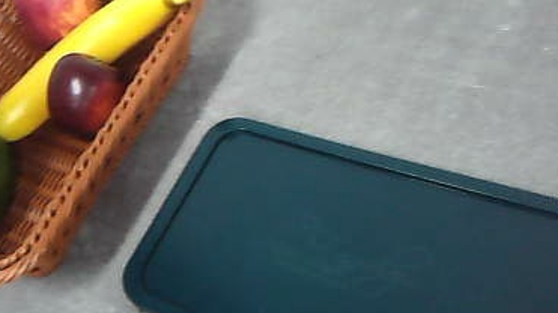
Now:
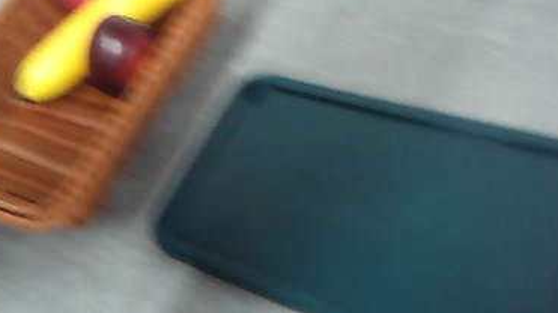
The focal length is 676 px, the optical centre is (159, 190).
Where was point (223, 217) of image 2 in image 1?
[196, 270]
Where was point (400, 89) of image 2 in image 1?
[376, 137]
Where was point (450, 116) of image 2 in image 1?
[426, 167]
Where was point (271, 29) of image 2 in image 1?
[244, 70]
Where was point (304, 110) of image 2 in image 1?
[278, 157]
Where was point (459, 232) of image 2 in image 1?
[438, 291]
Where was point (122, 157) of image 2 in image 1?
[91, 204]
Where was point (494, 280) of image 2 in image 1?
out of view
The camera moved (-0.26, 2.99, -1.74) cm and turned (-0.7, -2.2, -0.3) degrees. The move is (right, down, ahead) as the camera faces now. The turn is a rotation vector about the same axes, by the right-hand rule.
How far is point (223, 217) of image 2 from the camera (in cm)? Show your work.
Same point in image 1: (196, 270)
Lens distortion: small
With the camera's turn undone = (196, 270) rotated by (0.7, 2.2, 0.3) degrees = (222, 262)
Disparity in y = 262 − 217 = 45 px
Pixels from centre = 262 − 190 = 72 px
Depth = (focal length × move down − pixels from centre × move ahead) ÷ disparity = (676 × 2.99 − 72 × (-1.74)) ÷ 45 = (2021.24 − (-125.28)) ÷ 45 = 2146.52 ÷ 45 = 47.7 cm
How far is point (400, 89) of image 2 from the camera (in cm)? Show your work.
Same point in image 1: (376, 137)
Lens distortion: small
With the camera's turn undone = (376, 137) rotated by (0.7, 2.2, 0.3) degrees = (406, 129)
Disparity in y = 129 − 89 = 40 px
Pixels from centre = 129 − 190 = -61 px
Depth = (focal length × move down − pixels from centre × move ahead) ÷ disparity = (676 × 2.99 − (-61) × (-1.74)) ÷ 40 = (2021.24 − 106.14) ÷ 40 = 1915.1 ÷ 40 = 47.9 cm
